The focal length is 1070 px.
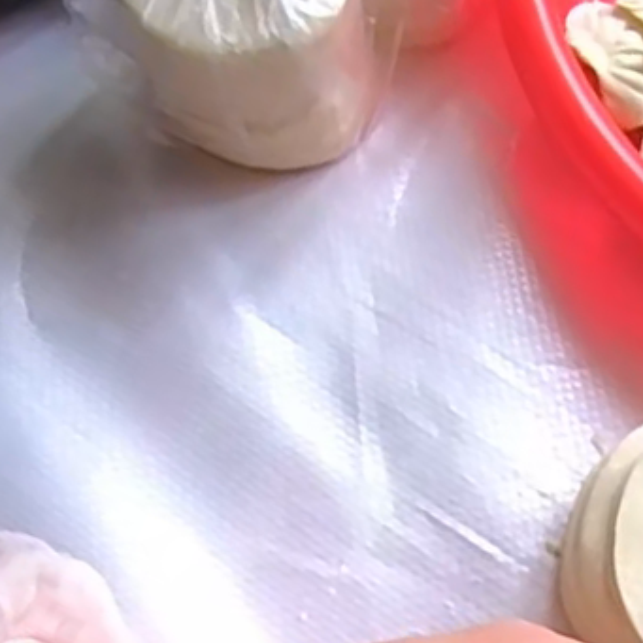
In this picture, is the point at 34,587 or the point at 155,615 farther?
the point at 155,615

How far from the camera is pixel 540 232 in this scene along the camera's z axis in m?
0.31

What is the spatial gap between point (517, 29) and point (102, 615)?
19.7 cm

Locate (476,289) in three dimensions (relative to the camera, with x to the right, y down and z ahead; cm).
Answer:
(4.4, -0.9, 30.6)

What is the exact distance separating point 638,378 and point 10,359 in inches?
6.88

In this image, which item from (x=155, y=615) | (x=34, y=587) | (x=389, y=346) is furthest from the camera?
(x=389, y=346)

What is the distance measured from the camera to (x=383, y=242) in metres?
0.32

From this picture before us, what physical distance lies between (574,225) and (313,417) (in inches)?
3.82

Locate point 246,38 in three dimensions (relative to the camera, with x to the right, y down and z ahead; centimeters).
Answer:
(-1.9, -7.2, 27.5)

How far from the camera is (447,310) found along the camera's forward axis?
0.995 feet

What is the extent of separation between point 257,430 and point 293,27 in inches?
4.19

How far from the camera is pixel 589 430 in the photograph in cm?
28.2

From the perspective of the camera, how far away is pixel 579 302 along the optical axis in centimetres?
30.3

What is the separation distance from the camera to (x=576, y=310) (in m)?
0.30

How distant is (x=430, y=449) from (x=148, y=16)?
0.13m

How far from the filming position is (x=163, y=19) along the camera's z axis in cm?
27.8

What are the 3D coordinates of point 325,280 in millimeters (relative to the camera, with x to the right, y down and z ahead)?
(1, -12, 312)

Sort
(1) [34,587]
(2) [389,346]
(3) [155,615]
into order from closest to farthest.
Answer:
1. (1) [34,587]
2. (3) [155,615]
3. (2) [389,346]

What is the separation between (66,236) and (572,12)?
0.544 ft

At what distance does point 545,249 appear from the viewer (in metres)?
0.31

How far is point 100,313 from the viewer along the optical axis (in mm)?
311

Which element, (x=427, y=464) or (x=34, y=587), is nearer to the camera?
(x=34, y=587)
